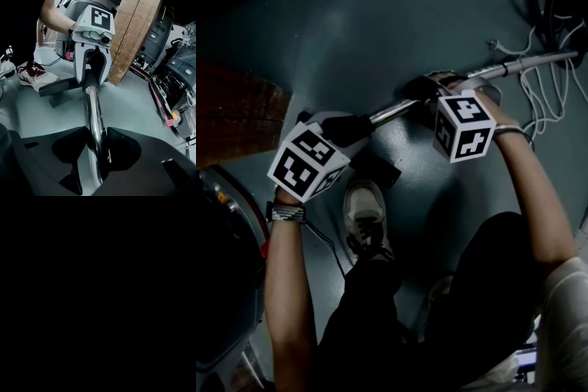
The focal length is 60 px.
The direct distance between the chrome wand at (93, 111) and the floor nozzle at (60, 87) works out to 0.10 m.
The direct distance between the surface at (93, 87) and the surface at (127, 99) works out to 0.25 m.
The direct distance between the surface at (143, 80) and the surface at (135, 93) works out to 0.49 m.
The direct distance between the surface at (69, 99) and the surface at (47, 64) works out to 0.40 m.
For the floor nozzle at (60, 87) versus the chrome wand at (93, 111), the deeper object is the floor nozzle.
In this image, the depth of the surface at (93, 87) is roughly 0.12 m.
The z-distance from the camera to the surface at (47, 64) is 0.32 m.
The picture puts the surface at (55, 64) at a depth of 0.33 m.
